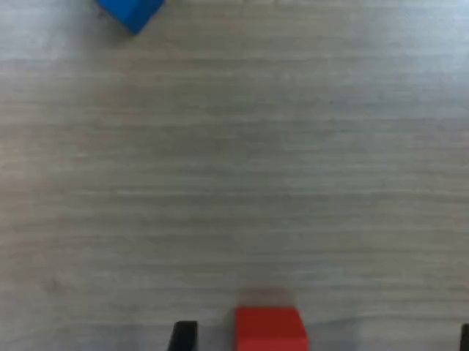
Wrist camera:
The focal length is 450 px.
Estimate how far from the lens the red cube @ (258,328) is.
16.9cm
